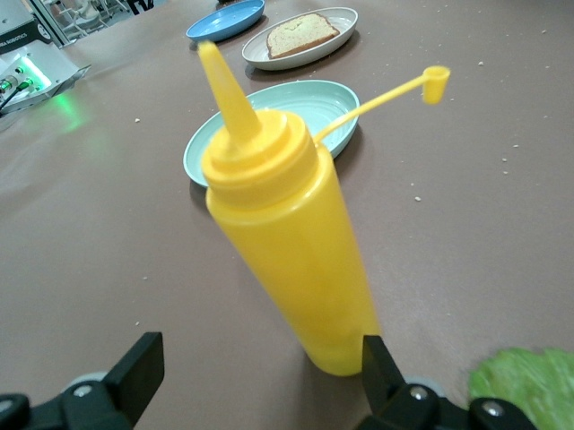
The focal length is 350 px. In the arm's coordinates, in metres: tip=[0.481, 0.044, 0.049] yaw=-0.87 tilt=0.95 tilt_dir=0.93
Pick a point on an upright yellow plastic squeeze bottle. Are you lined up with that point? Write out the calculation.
Upright yellow plastic squeeze bottle: pixel (287, 243)
Where the gripper would land if it went straight down: (301, 385)
Gap right in the image: about 0.031 m, ignoring height (the point only appears left of the landing spot because of the viewpoint)
Gap up in the image: about 0.001 m
Image right, in the arm's axes = (cos(yaw), sin(yaw)) = (cos(-0.87), sin(-0.87)) = (0.645, -0.764)
Image up, in the arm's axes = (-sin(yaw), cos(yaw)) = (0.764, 0.645)
Move = gap right * image right + gap up * image up = 0.031 * (0.645, -0.764) + 0.001 * (0.764, 0.645) = (0.021, -0.023) m
Target = tip + move = (0.481, 0.044) + (0.021, -0.023) = (0.502, 0.021) m
Length of the move = sqrt(0.021^2 + (-0.023)^2) = 0.031 m
Lined up (within 0.02 m)? 0.031 >= 0.02, so no
